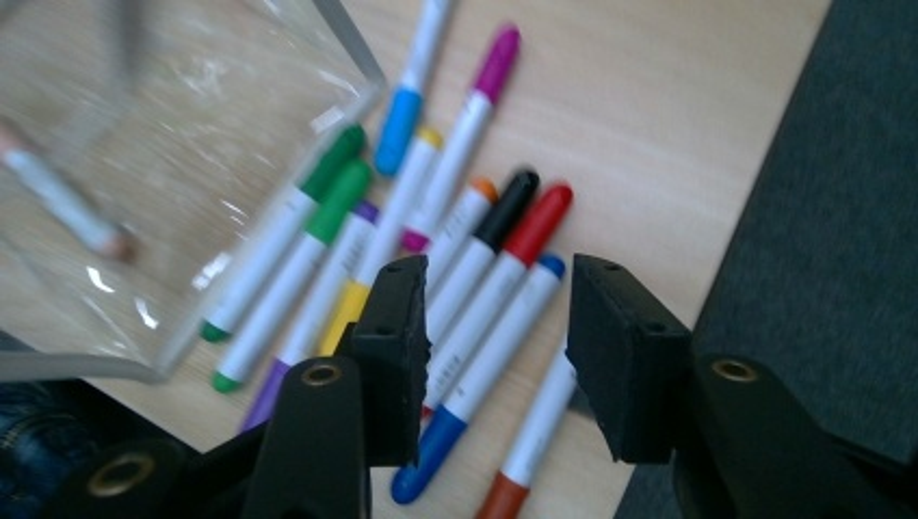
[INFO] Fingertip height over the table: 12.6 cm
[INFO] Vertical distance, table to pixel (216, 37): 0.0 cm
